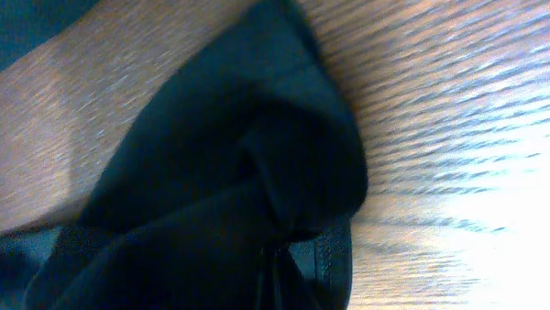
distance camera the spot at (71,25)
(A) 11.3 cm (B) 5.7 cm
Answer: A
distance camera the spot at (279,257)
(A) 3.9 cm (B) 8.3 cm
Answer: B
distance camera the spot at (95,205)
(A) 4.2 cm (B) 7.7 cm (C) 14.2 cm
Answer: C
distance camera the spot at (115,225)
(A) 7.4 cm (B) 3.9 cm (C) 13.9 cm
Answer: C
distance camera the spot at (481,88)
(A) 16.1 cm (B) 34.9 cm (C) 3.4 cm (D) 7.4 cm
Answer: D
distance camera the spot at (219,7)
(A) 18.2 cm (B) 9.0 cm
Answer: B
